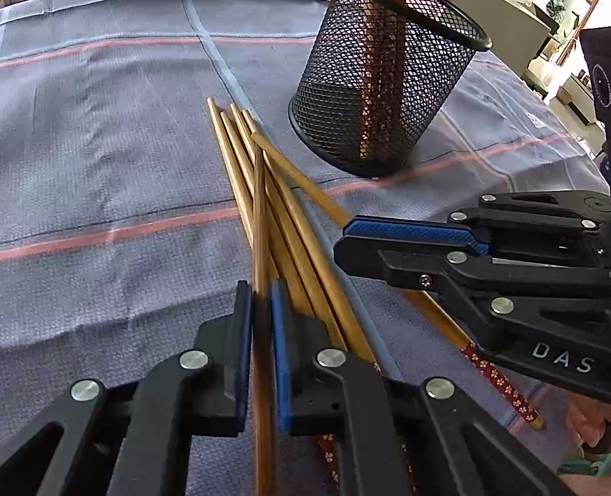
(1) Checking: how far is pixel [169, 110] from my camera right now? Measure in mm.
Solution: Roughly 172 mm
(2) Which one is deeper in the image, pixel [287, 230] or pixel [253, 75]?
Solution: Pixel [253, 75]
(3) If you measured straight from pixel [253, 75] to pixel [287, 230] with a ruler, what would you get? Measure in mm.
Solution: Roughly 124 mm
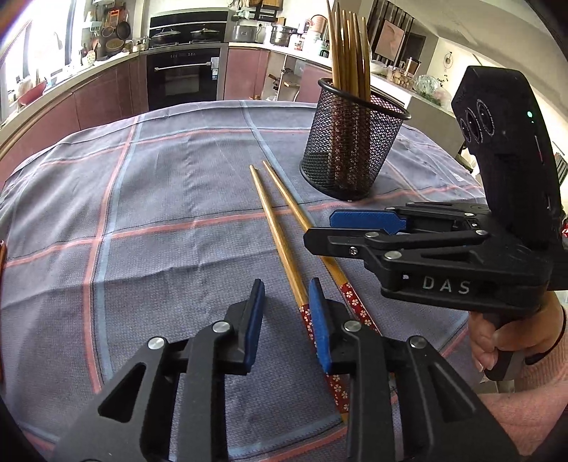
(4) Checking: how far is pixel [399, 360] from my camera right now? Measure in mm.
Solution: Roughly 61 mm
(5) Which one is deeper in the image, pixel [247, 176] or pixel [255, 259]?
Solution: Pixel [247, 176]
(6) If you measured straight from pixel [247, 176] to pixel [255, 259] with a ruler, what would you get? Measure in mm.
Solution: Roughly 91 mm
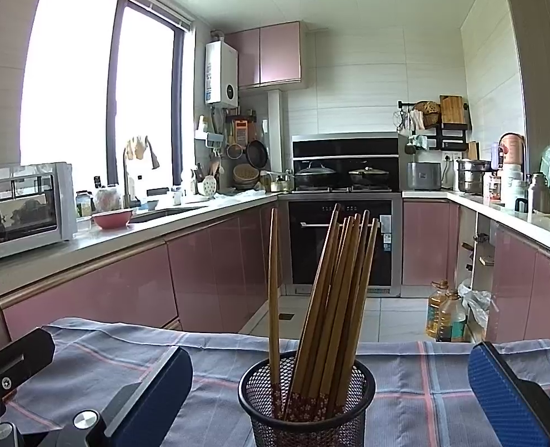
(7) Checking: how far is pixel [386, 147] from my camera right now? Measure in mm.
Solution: Roughly 2656 mm
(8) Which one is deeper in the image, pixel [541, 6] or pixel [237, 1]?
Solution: Pixel [237, 1]
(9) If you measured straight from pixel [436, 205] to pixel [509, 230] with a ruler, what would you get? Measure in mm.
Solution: Roughly 1217 mm
